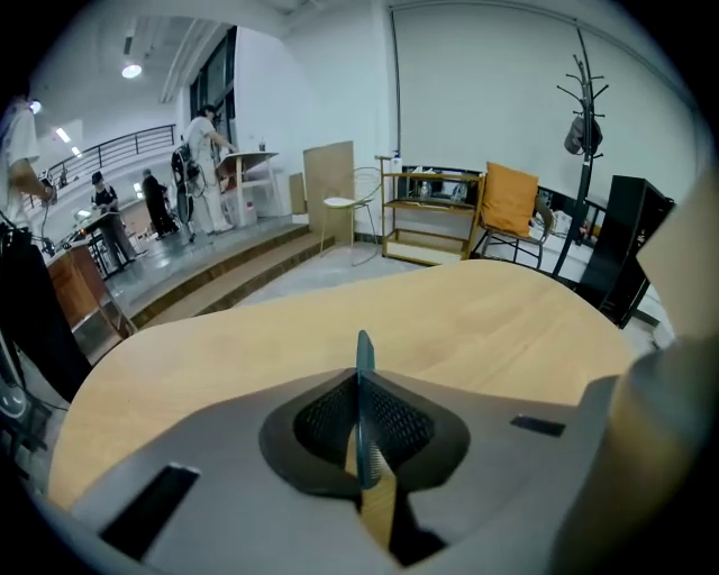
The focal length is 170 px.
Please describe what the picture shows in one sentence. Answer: A gripper is positioned over a bare, light wooden table in a large white-walled room, with several people standing on the left and a shelf, chairs, an orange cushion and a black coat stand in the background.
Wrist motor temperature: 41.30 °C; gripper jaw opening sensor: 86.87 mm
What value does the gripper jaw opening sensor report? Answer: 86.87 mm
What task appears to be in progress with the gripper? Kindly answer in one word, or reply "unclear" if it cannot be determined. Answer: Unclear
Assess if point (226, 377) is at a larger distance from the camera than the shelf at (433, 215). Return JSON. Answer: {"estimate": false}
From this vantage point, how far off is the orange cushion at (508, 203) in m? Return JSON. Answer: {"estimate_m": 0.830}
How far away from the viewer does point (231, 377) sit in m? Return JSON. Answer: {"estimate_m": 0.137}
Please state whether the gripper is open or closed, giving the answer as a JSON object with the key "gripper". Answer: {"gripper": "closed"}
